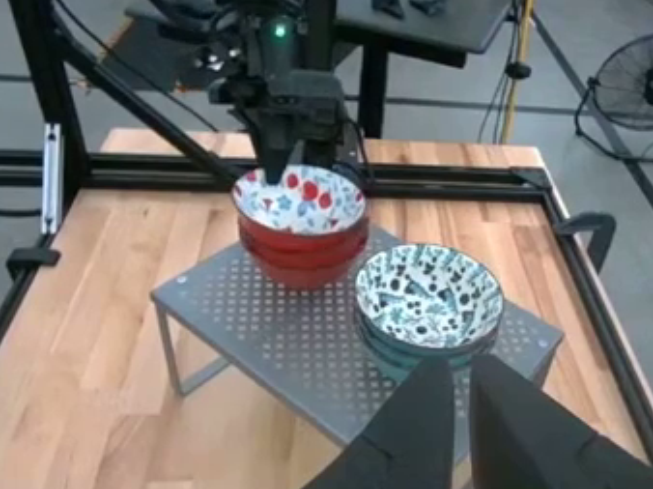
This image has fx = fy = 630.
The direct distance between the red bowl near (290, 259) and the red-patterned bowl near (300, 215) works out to 4.9 centimetres.
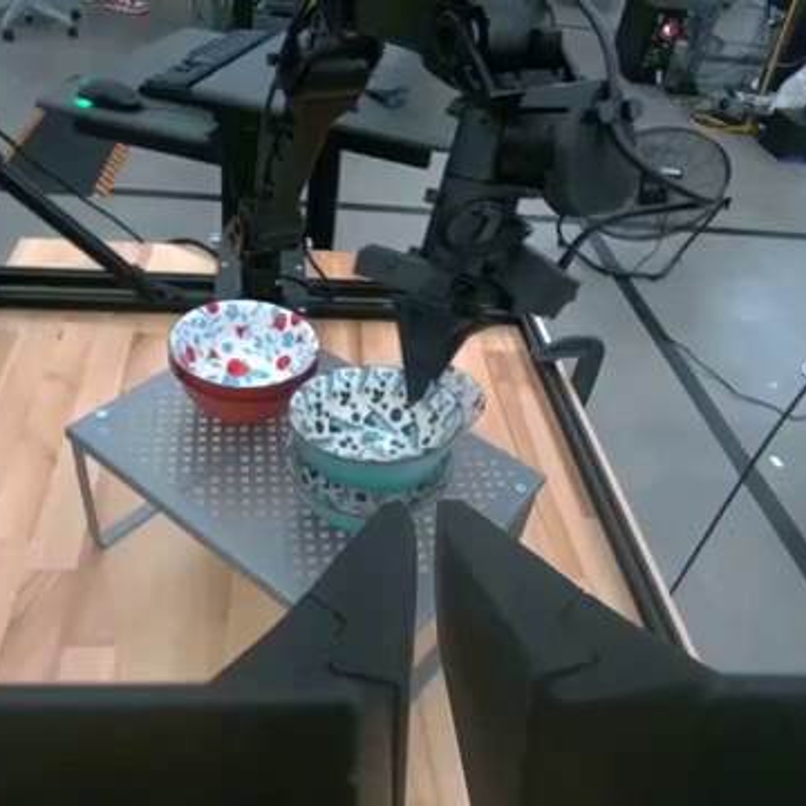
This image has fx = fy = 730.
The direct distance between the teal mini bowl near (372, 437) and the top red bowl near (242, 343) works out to 15.8 centimetres.
